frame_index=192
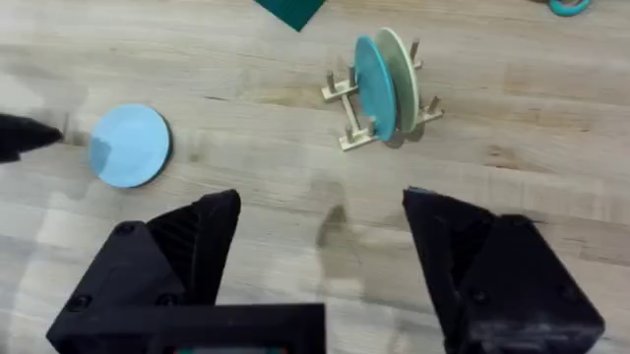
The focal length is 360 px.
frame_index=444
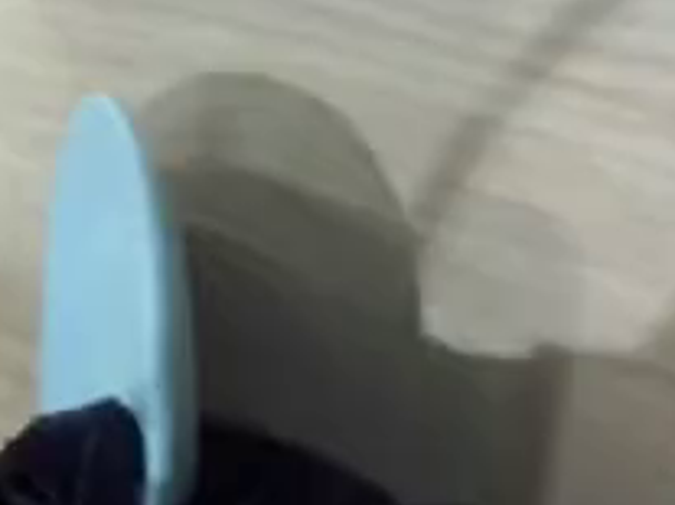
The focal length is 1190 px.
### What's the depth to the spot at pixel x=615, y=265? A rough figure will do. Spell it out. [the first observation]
forty centimetres

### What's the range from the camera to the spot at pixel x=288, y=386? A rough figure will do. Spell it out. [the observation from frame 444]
twenty-five centimetres

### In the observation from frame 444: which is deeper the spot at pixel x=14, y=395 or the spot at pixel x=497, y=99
the spot at pixel x=14, y=395

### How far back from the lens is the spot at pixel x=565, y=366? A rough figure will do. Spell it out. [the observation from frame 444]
twenty-three centimetres

